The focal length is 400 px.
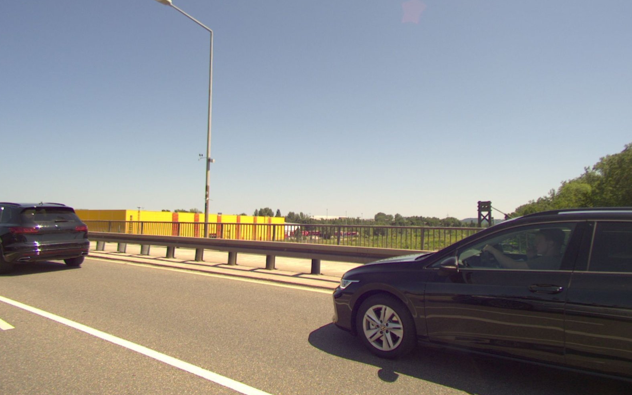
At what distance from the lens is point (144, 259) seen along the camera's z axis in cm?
1169

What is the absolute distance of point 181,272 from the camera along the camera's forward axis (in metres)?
9.55

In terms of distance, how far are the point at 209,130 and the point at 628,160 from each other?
264 ft

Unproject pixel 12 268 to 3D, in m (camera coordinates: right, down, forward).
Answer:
(-6.79, 1.53, 8.65)

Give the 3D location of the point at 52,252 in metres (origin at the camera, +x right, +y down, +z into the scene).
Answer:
(-5.99, 1.21, 8.80)

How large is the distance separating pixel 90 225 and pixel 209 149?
257 inches

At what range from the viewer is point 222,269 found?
9569 mm

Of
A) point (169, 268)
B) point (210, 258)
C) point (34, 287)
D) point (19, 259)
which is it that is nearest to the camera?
point (34, 287)

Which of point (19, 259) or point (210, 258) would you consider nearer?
point (19, 259)

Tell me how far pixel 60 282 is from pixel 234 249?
12.3 ft

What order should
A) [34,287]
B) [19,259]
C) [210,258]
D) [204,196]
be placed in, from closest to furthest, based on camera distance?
1. [34,287]
2. [19,259]
3. [210,258]
4. [204,196]

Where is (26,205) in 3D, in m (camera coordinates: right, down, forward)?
(-6.86, 0.19, 9.17)

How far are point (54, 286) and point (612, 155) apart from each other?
88.7 meters

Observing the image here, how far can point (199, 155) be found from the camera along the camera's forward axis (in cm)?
1554

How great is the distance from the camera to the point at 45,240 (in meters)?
8.78

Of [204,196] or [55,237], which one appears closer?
[55,237]

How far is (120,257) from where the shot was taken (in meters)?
12.3

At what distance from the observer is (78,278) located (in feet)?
28.5

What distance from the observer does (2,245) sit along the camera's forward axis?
8.68m

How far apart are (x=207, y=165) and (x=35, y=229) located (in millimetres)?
7197

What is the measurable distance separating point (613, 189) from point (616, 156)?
589 cm

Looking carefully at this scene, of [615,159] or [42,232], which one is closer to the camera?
[42,232]

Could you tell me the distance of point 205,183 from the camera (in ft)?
50.1
